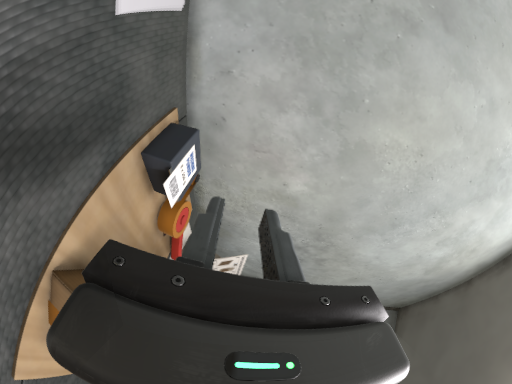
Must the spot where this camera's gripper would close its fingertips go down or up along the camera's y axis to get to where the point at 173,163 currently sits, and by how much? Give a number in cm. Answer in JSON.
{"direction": "up", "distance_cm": 6.7}

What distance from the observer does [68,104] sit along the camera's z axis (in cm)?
14.1

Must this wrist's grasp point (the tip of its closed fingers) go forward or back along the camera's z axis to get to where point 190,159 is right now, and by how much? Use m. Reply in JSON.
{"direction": "forward", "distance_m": 0.235}

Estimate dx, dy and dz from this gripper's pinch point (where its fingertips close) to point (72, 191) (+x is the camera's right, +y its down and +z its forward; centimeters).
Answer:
(-24.7, -1.8, 3.8)

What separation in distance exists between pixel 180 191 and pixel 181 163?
0.066m

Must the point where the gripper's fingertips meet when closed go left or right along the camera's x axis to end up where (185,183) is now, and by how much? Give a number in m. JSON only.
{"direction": "left", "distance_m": 0.140}

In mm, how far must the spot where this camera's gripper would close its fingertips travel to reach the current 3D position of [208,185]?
546

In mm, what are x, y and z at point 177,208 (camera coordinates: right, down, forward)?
(-197, 41, 464)

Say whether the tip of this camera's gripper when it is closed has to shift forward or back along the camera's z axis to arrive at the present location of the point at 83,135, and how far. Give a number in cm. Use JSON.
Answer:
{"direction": "forward", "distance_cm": 3.3}

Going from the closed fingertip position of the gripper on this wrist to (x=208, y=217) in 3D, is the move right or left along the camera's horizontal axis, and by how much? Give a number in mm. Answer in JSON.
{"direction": "left", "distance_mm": 17}

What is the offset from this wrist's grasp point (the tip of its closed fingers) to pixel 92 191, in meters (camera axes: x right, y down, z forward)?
(-0.241, -0.018, 0.077)

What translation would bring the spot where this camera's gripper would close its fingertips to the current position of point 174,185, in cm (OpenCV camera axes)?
(-14.5, -3.0, 20.1)

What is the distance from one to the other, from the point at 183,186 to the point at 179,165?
0.207 ft

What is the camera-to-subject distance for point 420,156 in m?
0.359

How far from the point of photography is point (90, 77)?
0.156 m

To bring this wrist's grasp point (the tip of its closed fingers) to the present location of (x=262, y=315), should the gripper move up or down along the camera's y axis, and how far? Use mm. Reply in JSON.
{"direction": "down", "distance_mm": 19}

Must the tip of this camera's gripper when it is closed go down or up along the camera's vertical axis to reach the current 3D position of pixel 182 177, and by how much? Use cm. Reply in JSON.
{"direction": "up", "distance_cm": 4.7}

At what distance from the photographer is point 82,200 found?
0.213 meters

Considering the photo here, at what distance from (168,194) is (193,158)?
102 mm

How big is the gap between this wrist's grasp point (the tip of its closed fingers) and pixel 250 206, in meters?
0.544
